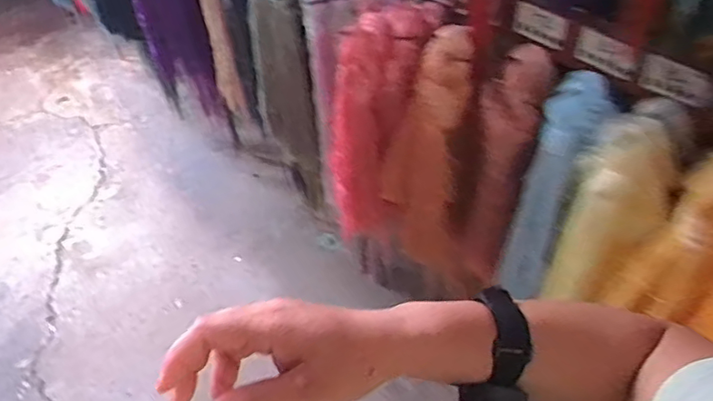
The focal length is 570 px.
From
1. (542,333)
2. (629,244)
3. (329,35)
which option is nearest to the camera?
(542,333)

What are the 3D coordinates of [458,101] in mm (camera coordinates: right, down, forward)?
(158, -154, 889)

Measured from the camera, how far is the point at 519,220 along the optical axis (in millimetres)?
940

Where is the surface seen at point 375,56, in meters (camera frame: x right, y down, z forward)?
(0.029, -0.226, 0.901)

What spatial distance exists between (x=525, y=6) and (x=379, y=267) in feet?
2.916

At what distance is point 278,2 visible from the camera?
1.093 meters

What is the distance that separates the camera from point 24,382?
165.8cm

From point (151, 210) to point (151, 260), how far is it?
24.6cm

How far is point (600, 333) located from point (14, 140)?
2.611 meters

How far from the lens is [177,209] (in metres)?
2.079

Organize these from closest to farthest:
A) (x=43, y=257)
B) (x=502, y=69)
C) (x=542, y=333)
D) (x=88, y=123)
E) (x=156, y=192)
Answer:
(x=542, y=333)
(x=502, y=69)
(x=43, y=257)
(x=156, y=192)
(x=88, y=123)

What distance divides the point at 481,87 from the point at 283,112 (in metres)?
0.529

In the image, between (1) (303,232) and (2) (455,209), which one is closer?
(2) (455,209)

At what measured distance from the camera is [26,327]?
178.3 cm

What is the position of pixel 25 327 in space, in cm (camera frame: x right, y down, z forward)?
(-102.8, 39.4, 178.2)

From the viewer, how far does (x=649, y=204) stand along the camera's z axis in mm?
703

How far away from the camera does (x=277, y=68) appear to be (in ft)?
3.946

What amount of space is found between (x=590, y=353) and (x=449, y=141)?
23.46 inches

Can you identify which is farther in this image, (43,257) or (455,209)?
(43,257)

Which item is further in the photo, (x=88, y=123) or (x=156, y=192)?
(x=88, y=123)

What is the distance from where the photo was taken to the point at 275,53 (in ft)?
3.864

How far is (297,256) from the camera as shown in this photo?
6.611 feet

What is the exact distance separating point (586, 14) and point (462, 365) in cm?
60.9
